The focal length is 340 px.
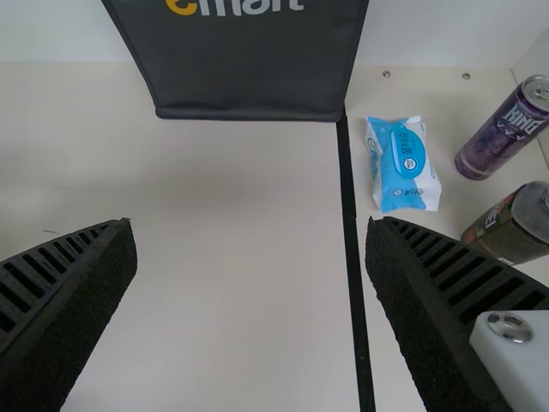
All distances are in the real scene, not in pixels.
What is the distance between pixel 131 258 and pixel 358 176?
43.2cm

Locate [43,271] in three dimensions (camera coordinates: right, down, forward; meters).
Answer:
(-0.058, 0.016, 0.083)

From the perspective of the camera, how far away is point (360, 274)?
17.33 inches

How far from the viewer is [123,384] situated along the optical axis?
38.3 centimetres

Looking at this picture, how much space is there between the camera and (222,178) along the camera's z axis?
49.6 cm

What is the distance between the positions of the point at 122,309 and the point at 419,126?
470 mm

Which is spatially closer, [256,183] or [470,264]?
[470,264]

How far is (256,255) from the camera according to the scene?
44.9 cm

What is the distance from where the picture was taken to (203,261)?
44.4 cm

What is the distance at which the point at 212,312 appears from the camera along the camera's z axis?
41.8 cm

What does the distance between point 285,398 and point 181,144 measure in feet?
1.238

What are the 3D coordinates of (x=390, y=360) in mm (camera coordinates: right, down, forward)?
(137, 184, 397)

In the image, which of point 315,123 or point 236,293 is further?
point 315,123

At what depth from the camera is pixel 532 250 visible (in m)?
0.348

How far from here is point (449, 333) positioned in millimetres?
67

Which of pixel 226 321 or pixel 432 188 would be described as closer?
pixel 226 321

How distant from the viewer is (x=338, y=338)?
40.7 cm

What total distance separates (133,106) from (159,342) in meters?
0.372

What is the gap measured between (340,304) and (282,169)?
0.682 ft

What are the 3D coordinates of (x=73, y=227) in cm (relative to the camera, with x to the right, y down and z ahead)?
(-28.0, 3.0, 46.3)

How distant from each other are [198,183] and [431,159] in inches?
14.00

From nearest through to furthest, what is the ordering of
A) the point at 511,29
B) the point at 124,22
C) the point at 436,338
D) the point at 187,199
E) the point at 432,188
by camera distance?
the point at 436,338, the point at 124,22, the point at 432,188, the point at 187,199, the point at 511,29

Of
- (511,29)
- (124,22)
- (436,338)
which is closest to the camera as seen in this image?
(436,338)
